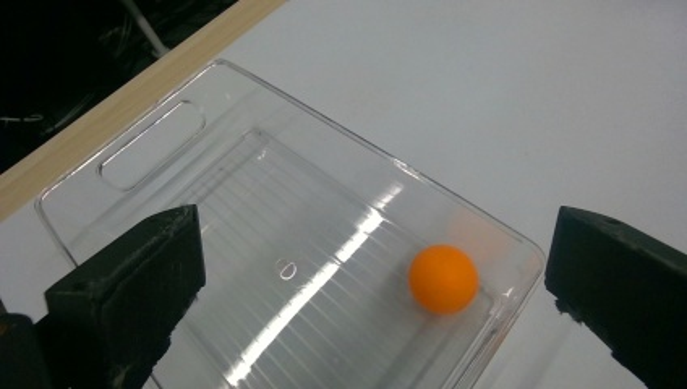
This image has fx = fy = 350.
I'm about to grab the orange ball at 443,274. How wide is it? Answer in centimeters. Roughly 3.9 centimeters
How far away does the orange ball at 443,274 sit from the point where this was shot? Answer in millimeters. Roughly 200 millimeters
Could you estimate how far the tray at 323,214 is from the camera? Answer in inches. Roughly 10.9 inches
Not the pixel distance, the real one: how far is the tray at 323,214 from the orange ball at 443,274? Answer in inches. Roughly 4.3 inches
